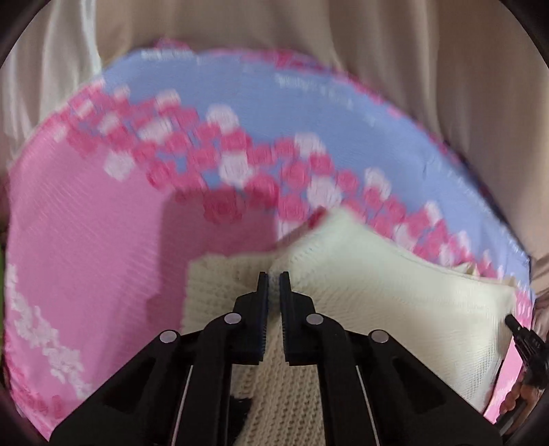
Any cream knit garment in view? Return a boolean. true
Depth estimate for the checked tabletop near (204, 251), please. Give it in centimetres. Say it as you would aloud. not in this picture
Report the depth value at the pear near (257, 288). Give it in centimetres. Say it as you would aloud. not in the image
